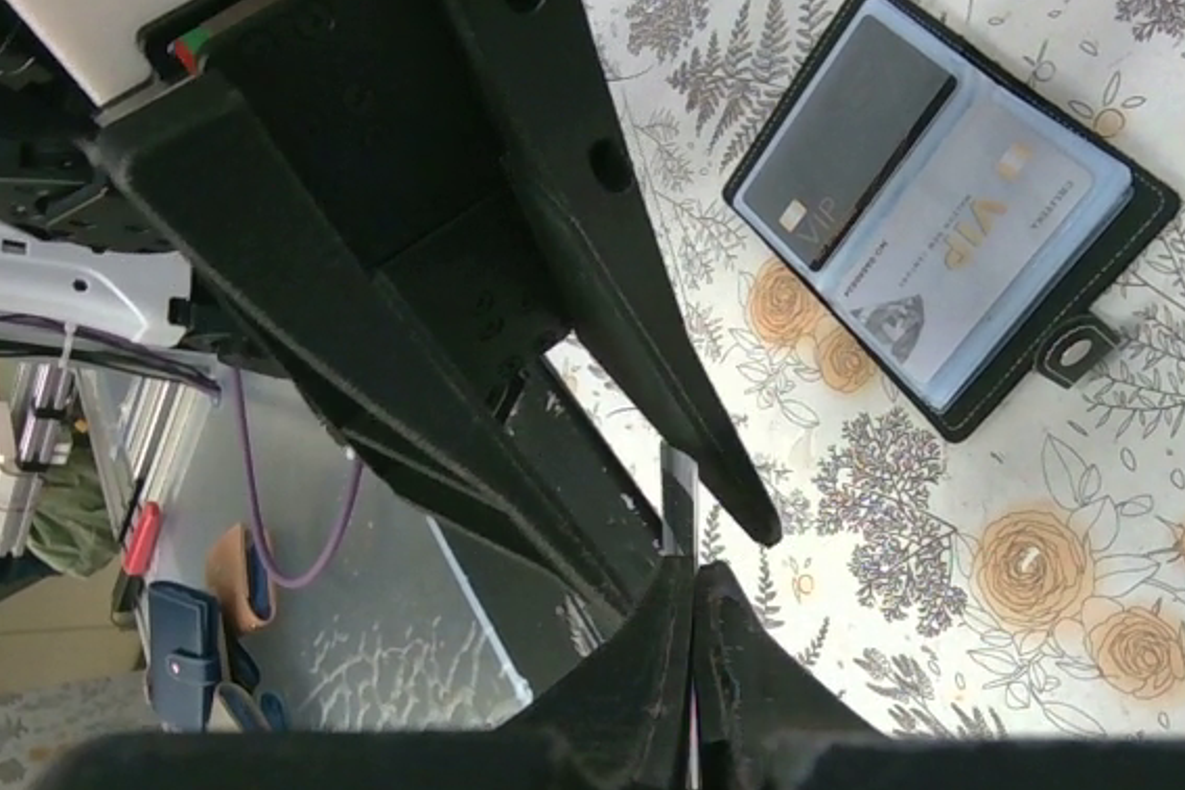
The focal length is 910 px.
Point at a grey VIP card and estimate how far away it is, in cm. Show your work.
Location: (880, 90)
Edges: (774, 233), (912, 47)
Size in pixels = sqrt((912 - 774)^2 + (233 - 47)^2) = 232 px
True size: about 8.4 cm
Depth = focal length * true size / size in pixels = 910 * 8.4 / 232 = 32.9 cm
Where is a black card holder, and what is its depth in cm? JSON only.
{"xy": [1060, 341], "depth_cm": 29.1}
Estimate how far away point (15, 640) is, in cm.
230.0
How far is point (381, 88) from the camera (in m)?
0.152
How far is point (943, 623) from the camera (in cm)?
31.7
